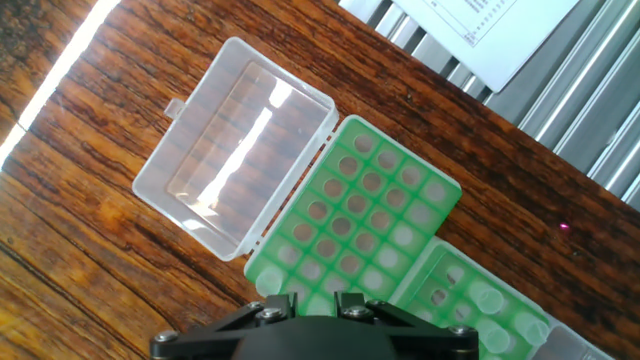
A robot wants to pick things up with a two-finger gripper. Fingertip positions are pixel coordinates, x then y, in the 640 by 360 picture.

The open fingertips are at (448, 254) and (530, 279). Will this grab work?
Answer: No

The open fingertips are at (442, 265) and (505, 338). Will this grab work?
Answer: No

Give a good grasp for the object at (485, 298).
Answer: [[453, 289], [511, 300]]

